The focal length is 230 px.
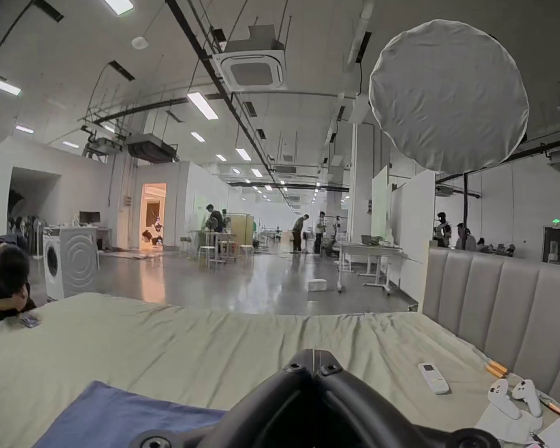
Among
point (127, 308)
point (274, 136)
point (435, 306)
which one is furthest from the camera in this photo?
point (274, 136)

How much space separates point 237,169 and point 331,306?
674.6cm

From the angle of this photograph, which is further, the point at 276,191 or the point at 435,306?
the point at 276,191

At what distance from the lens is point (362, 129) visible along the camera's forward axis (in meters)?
6.057

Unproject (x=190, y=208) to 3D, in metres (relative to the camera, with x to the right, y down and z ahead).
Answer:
(-2.948, -0.559, 7.269)

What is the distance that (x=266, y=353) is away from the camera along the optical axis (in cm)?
65.1

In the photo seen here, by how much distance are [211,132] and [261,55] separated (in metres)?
5.280

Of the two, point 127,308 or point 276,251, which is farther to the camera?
point 276,251

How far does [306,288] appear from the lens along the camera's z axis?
3368 millimetres

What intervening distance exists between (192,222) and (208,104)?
13.252 feet

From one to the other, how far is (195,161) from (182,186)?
134.6 cm

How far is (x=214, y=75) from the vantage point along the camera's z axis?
11.953ft

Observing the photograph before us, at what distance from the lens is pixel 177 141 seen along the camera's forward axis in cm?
733.9

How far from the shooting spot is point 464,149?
88.7 centimetres

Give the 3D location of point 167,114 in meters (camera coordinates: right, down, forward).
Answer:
(-3.753, -3.649, 6.580)

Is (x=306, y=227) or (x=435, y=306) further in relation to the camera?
(x=306, y=227)

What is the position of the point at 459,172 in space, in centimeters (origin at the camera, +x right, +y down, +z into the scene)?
(95.0, -31.7, 97.1)

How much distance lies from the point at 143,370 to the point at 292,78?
6.680 metres

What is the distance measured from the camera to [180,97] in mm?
5110

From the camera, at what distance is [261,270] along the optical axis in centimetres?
486.0

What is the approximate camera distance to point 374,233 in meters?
4.230

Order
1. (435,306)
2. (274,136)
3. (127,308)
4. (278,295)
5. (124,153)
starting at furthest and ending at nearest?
(274,136), (124,153), (278,295), (127,308), (435,306)

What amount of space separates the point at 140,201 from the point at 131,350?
7.942 m
